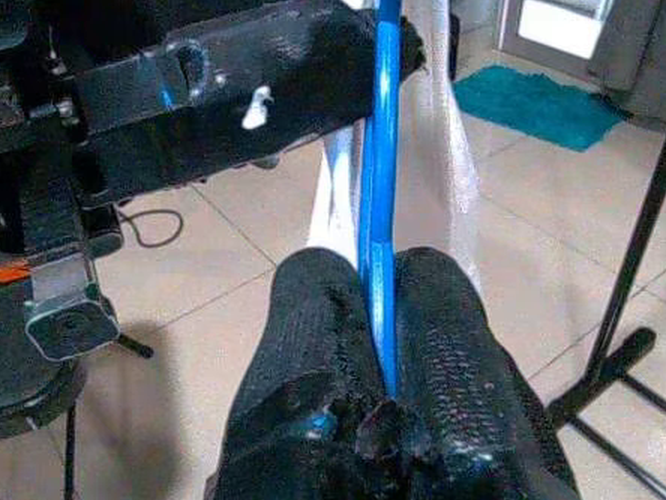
How far would I have to move to get from the surface at x=345, y=293 to the surface at x=644, y=325 in a straight line? Answer in cm. Number only. 115.8
How far would I have to move to get from the surface at x=354, y=78 to the surface at x=87, y=174 in a straight line? Answer in cm. Number only. 5.5
How far would I have to move to get from the surface at x=335, y=289 to the surface at x=270, y=122 in a straight line? Answer in cm. Number only. 4.4
What distance is the surface at x=593, y=473 from the camera at? Answer in cm. Number only. 92.6
What depth would a depth sensor at the camera report for the surface at x=335, y=289? Answer in cm. Number only. 8.3
Which of the surface at x=354, y=78 and the surface at x=345, y=293 is the camera farther from? surface at x=354, y=78
The surface at x=644, y=325 closer than 240 cm to the lens? Answer yes or no. yes
Is the surface at x=87, y=174 in excess of 5 cm from the lens? Answer yes or no. yes
